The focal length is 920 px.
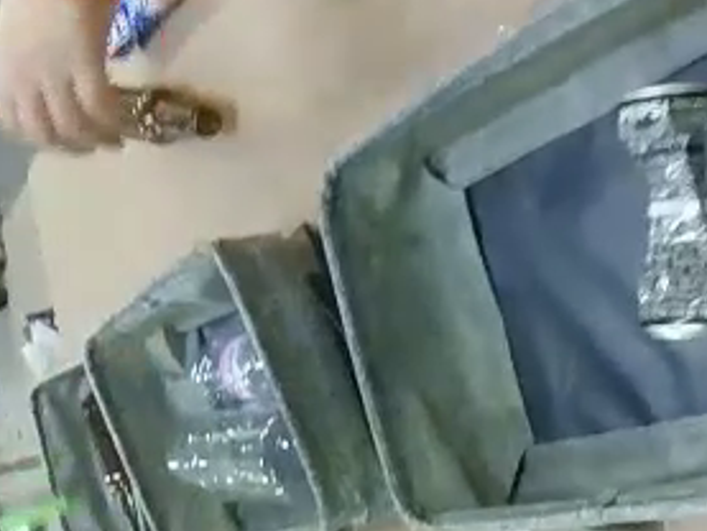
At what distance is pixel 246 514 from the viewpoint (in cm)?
81.9

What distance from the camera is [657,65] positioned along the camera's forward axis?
0.43m

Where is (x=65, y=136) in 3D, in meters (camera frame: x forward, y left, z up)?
(0.547, 0.178, 0.082)

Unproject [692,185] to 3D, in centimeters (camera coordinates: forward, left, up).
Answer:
(39.2, -15.2, 3.8)

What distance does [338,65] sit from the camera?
65.0cm

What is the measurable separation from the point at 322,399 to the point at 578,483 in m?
0.19

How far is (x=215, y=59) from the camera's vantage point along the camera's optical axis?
78.7cm

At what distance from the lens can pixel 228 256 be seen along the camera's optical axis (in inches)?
23.74

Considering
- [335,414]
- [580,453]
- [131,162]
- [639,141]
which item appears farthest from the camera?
[131,162]

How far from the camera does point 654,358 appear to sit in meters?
0.46

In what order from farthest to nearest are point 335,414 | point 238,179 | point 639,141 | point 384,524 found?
1. point 238,179
2. point 384,524
3. point 335,414
4. point 639,141

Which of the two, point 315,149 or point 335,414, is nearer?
point 335,414

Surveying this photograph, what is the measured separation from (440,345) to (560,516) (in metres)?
0.17

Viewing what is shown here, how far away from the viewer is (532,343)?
526 mm

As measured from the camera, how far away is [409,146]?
1.754ft

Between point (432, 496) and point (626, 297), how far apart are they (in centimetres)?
15.9

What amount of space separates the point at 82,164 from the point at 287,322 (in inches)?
22.44

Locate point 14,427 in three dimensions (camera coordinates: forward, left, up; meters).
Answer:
(4.328, 1.702, -0.794)

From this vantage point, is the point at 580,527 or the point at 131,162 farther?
the point at 131,162

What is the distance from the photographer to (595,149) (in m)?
0.47

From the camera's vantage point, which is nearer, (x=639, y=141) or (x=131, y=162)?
(x=639, y=141)

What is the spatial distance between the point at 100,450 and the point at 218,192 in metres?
0.40

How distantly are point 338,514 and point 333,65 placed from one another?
0.32 m
